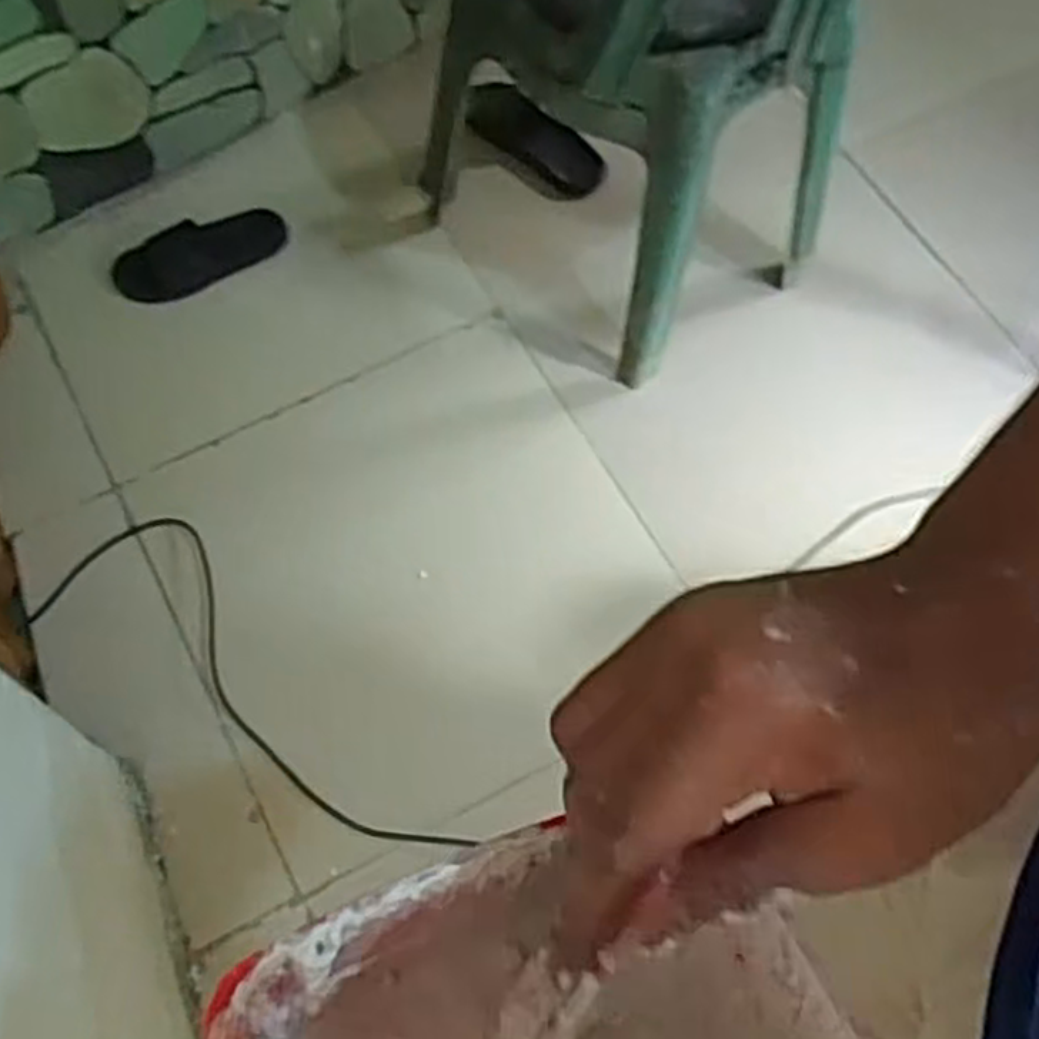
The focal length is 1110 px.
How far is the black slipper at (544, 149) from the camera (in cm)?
169.0
